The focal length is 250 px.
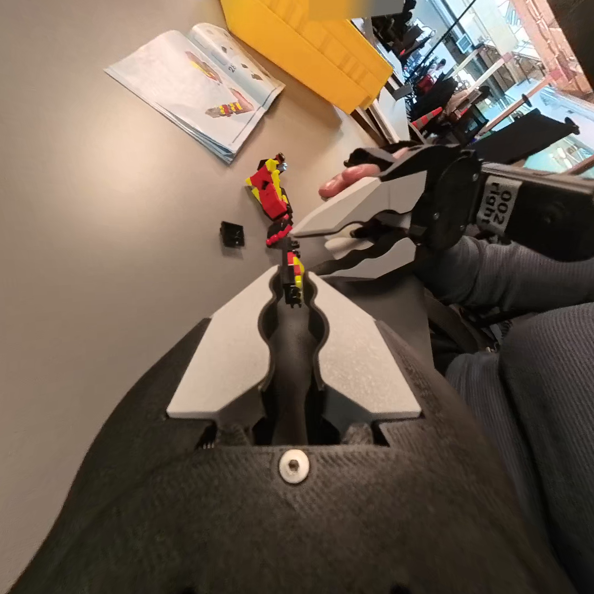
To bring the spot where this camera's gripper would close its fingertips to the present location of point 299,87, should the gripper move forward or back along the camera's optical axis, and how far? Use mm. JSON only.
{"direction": "forward", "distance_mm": 280}

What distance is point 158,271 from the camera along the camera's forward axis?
14.2 cm

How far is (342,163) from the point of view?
0.40 m

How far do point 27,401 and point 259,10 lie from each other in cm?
49.9

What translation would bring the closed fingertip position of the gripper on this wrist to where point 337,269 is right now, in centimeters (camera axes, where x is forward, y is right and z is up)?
(2.5, 2.9, 0.4)

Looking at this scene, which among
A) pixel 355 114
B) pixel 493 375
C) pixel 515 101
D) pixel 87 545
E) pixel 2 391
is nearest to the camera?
pixel 87 545

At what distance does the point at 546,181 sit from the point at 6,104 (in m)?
0.31

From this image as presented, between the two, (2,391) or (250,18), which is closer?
(2,391)

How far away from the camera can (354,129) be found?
1.733 feet

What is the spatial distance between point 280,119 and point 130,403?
0.37 meters

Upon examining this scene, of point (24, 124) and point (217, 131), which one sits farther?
point (217, 131)

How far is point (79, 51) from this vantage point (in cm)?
17.8

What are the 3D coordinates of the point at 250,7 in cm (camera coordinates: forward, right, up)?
(33.6, -6.2, 39.1)

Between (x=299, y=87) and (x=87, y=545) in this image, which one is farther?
(x=299, y=87)

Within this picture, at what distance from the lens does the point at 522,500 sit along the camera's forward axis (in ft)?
0.79

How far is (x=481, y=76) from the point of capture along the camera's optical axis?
4.63 m

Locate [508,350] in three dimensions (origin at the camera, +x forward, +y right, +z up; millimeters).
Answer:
(310, 263, -66)

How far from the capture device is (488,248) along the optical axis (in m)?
0.35

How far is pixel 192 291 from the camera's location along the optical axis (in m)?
0.15

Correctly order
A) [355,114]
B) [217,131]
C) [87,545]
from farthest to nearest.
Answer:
[355,114]
[217,131]
[87,545]

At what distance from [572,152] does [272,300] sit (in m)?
7.04

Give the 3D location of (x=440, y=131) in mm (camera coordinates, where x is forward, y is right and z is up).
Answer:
(4034, 2321, 2676)

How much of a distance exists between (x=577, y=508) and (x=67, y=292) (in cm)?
38.4

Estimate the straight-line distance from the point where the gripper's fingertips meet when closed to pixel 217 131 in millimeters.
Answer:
168

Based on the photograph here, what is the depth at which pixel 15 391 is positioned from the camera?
9.0 centimetres

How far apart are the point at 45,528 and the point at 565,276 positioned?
0.49m

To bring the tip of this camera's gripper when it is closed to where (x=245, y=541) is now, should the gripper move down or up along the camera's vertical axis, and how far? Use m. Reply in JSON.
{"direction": "down", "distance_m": 0.055}
